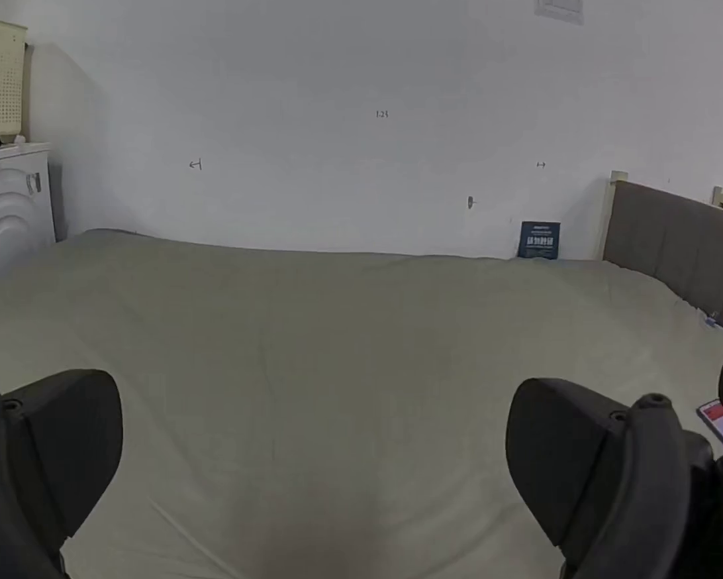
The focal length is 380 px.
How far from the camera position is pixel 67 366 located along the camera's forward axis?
20.10 inches

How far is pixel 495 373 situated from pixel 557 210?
3.029 feet

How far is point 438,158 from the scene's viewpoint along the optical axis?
47.45 inches

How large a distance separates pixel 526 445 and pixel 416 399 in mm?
528

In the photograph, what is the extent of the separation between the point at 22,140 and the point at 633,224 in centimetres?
231.6

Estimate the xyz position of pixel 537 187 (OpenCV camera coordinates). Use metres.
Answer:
(0.663, -0.346, 1.267)

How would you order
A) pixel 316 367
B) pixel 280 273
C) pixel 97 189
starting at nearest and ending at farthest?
pixel 316 367 → pixel 280 273 → pixel 97 189

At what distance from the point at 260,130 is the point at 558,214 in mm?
1144

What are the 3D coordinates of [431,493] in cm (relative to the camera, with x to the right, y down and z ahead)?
(9.1, 26.0, 43.4)

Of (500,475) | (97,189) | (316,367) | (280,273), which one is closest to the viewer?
(500,475)

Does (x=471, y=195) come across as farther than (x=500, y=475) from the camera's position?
Yes

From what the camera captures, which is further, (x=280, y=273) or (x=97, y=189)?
(x=97, y=189)

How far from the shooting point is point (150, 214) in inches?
47.99

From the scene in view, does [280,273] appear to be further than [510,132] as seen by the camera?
No

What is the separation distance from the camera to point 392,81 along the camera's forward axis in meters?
1.09

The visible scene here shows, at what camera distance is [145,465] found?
1.309 ft

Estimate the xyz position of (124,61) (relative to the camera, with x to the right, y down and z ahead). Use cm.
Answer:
(-85.2, -78.9, 98.3)

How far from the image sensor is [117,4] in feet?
2.90

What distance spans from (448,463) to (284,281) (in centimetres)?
63.3

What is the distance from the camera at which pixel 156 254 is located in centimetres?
102.2

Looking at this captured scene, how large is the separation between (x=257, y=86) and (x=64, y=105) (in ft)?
2.71

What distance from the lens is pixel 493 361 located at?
70.5cm

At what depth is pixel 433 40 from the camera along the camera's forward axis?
1.04 meters
